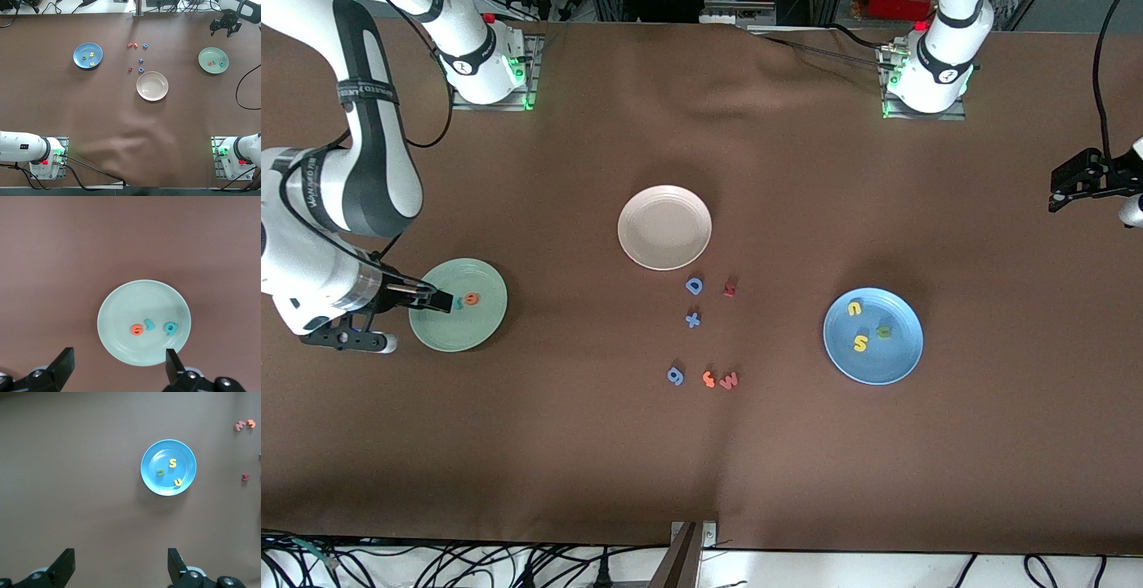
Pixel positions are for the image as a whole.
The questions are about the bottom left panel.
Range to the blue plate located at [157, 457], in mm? Looking through the camera, the blue plate located at [157, 457] is about 567 mm away.
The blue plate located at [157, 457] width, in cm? Side to side, the width of the blue plate located at [157, 457] is about 19.7 cm.
